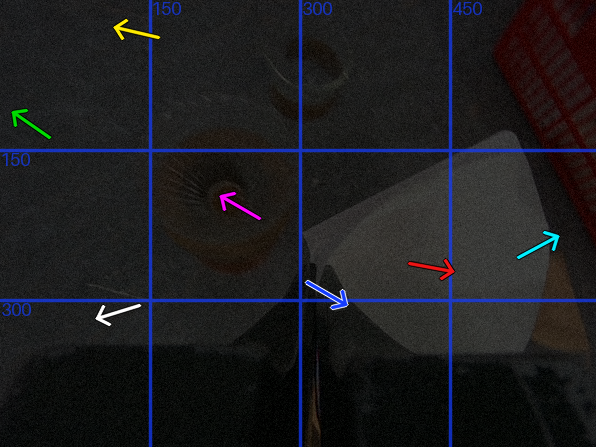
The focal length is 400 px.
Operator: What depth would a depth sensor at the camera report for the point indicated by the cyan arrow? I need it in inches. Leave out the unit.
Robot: 18.7
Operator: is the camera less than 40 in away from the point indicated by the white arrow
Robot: Yes.
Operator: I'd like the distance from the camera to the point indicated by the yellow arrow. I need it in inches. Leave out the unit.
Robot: 18.5
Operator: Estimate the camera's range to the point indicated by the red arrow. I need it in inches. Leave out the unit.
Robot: 6.0
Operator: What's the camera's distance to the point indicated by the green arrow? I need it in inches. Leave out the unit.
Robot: 17.1
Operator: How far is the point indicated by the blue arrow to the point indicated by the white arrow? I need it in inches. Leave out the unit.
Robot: 14.5
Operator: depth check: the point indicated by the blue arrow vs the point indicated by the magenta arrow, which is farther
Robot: point indicated by the magenta arrow
